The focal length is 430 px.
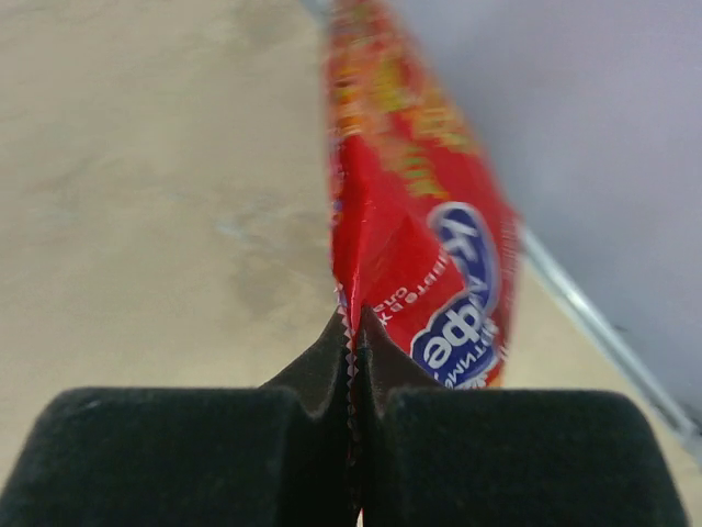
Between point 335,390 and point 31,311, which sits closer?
point 335,390

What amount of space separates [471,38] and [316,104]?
0.12 m

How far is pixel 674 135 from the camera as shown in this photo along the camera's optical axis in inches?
8.89

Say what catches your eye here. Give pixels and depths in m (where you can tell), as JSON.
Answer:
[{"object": "red cookie bag", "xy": [428, 253]}, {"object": "table", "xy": [143, 165], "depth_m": 0.294}]

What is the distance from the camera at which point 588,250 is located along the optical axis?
33.2 cm

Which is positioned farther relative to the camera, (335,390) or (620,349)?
(620,349)

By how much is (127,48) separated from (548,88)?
28.7 centimetres

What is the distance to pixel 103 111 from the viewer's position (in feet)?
0.96

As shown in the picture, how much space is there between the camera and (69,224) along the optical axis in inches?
11.06

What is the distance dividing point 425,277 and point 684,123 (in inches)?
6.79

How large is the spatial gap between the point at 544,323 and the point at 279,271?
21.2 centimetres

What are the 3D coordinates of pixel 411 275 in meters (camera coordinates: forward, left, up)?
(0.156, -0.019, -0.002)

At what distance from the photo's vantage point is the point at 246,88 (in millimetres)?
316

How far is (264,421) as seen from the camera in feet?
0.11

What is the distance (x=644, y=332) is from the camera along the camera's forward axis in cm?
34.8

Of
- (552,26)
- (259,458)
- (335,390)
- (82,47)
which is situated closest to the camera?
(259,458)

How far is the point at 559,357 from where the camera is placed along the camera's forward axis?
341 millimetres

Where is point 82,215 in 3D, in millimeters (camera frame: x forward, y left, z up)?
(283, 183, 36)
